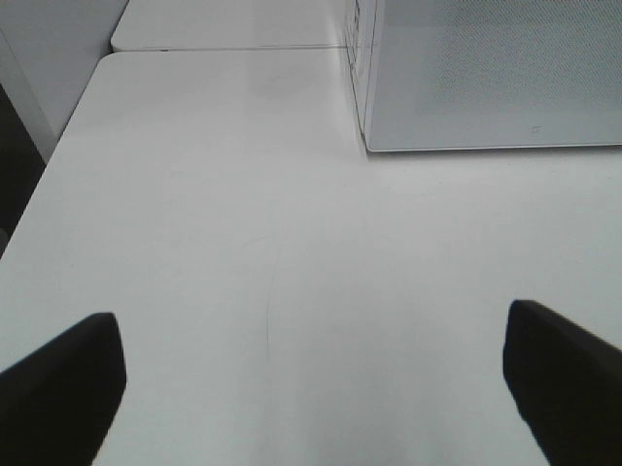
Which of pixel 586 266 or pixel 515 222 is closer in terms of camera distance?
pixel 586 266

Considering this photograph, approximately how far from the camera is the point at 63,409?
9.4 centimetres

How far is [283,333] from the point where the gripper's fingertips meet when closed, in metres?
0.28

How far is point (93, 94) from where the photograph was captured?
628mm

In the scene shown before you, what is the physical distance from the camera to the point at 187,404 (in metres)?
0.35

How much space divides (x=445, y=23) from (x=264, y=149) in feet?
0.77

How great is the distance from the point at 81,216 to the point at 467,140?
40.9 cm

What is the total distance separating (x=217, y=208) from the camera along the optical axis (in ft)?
1.60

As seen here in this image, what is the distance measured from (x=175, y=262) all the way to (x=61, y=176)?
187mm

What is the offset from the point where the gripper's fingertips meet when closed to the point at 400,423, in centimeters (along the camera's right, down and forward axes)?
(6.5, 11.8, 22.0)

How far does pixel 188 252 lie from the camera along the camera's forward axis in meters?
0.45

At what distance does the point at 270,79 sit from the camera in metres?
0.65

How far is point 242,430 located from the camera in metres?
0.34

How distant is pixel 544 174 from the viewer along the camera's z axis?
1.692ft

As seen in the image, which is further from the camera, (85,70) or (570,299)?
(85,70)

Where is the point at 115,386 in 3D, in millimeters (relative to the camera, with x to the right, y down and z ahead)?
(-46, 42, 115)

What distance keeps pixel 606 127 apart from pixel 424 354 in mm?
333

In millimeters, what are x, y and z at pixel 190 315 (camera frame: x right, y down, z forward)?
(-99, 86, 402)

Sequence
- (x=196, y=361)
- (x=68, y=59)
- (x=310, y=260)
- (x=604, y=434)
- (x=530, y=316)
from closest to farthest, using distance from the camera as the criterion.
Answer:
(x=604, y=434) → (x=530, y=316) → (x=196, y=361) → (x=310, y=260) → (x=68, y=59)

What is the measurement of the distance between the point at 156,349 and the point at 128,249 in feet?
0.37

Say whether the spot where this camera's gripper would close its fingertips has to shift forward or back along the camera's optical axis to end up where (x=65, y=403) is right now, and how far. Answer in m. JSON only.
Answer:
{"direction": "back", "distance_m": 0.026}

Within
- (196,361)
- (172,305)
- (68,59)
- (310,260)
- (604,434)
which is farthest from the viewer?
(68,59)

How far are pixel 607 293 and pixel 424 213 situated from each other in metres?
0.17

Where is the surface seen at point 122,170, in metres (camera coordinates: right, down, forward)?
(-0.204, -0.046, 0.528)

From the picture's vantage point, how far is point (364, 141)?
53.9 cm

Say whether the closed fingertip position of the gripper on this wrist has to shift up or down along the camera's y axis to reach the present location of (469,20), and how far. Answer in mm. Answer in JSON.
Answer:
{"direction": "up", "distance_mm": 196}

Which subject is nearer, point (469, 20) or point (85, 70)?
point (469, 20)
